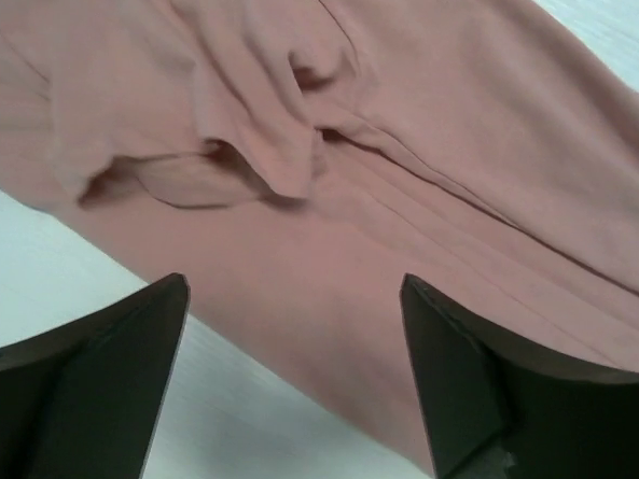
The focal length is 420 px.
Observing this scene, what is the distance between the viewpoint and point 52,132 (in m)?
0.236

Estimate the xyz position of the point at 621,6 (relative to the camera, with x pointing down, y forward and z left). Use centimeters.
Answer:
(-12.7, 23.1, -16.4)

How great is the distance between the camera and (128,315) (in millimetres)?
103

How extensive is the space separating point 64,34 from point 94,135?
65 mm

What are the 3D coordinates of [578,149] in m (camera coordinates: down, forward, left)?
(-0.048, 0.223, -0.137)

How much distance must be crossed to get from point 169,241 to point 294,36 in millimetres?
134

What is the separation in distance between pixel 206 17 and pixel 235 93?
0.157 feet

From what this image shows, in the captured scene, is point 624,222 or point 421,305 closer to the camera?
point 421,305

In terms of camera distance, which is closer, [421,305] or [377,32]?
[421,305]

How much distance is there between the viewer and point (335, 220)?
227 millimetres

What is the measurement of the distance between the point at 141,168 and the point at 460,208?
0.575ft

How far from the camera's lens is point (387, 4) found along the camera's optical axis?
234mm

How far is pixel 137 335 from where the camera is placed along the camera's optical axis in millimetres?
108

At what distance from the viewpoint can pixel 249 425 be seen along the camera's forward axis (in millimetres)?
223

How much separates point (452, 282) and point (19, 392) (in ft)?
0.646

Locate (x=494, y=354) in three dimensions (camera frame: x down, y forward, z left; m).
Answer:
(0.022, 0.081, -0.033)

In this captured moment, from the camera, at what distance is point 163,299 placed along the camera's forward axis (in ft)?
0.415

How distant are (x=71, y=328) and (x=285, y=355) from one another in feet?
0.467

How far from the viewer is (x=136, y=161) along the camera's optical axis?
0.749 ft

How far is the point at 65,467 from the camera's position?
0.078 meters
